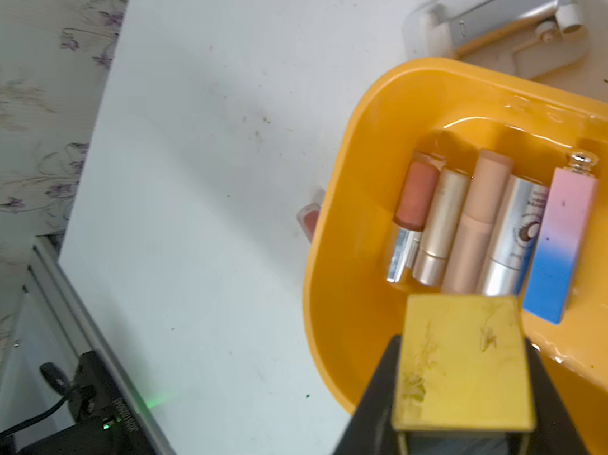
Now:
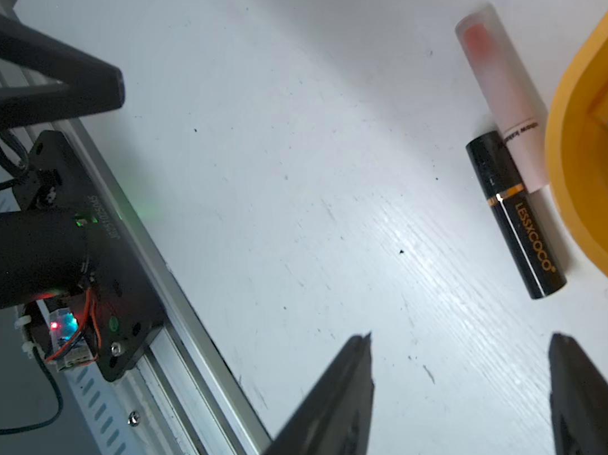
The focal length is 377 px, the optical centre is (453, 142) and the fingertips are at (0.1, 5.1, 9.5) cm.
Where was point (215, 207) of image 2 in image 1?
[194, 388]
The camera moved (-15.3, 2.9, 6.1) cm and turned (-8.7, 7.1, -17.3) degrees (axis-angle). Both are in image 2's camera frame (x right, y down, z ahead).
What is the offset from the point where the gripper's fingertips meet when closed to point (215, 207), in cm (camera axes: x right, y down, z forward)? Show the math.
Same point in image 1: (194, 388)
Lens distortion: small
Corrected for the turn = (194, 388) rotated by (8.7, -7.1, 17.3) degrees = (83, 240)
Shift in x = 83 - 215 = -132 px
Pixels from centre = 83 - 453 = -370 px
Depth = (focal length · move right - pixels from centre · move ahead) / shift = (377 · (-15.3) - (-370) · 6.1) / (-132) = (-5768.1 - (-2257)) / (-132) = -3511.1 / (-132) = 26.6 cm
Right of the camera ≈ -16.8 cm
Down from the camera ≈ 4.3 cm
From the fingertips = (right, down, depth) - fingertips = (-16.8, 4.3, 26.6) - (0.1, 5.1, 9.5) = (-16.9, -0.8, 17.1) cm
Between the fingers? no
